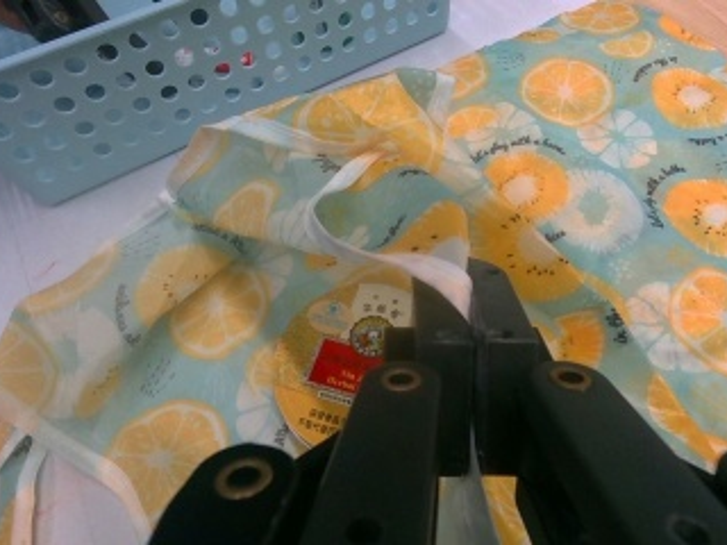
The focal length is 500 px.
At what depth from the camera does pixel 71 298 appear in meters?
0.22

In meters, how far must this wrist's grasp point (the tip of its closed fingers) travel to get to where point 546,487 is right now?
0.05

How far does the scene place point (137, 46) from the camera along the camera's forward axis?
24.0cm

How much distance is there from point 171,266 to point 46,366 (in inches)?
2.36

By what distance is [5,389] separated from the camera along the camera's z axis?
0.20 m

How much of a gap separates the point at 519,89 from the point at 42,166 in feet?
0.84

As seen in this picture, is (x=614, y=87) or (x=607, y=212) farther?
(x=614, y=87)

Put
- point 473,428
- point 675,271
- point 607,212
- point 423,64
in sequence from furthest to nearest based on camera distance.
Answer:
point 423,64, point 607,212, point 675,271, point 473,428

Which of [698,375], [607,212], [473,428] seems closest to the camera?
[473,428]

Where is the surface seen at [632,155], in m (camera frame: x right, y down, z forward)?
(0.141, -0.061, 0.245)

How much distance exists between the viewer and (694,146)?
242 millimetres

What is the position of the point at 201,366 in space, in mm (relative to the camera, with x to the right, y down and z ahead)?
(-70, 41, 223)

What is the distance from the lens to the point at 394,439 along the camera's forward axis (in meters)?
0.06

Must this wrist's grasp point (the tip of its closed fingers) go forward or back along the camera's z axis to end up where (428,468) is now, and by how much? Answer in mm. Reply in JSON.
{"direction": "back", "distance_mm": 55}

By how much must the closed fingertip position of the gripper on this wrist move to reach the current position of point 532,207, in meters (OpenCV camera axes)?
(0.065, -0.039, 0.129)

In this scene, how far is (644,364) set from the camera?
0.19m

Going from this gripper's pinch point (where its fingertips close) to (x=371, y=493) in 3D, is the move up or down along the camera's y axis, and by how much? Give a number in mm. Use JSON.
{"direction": "down", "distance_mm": 17}

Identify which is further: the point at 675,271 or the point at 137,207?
the point at 137,207

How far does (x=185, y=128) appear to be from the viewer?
285 millimetres

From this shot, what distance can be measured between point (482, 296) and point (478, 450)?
0.03m

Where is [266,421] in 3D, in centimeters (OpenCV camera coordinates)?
(-3.9, 6.1, 20.6)

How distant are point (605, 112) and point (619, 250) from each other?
90 millimetres

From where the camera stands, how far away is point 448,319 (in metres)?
0.09

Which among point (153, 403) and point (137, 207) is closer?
point (153, 403)

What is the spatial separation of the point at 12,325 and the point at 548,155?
25.4 cm

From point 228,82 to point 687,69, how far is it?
0.857ft

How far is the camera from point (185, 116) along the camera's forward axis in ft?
0.92
